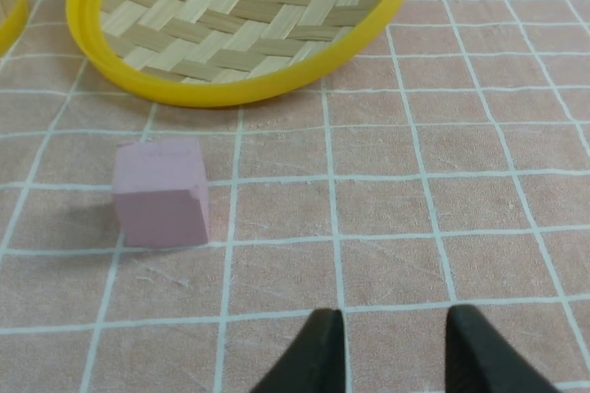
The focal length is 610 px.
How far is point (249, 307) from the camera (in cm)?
24.9
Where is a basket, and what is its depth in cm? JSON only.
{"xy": [212, 25], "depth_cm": 38.4}
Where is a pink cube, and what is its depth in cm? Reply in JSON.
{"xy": [158, 172], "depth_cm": 25.4}
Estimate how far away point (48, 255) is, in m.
0.263
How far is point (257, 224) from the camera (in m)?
0.282
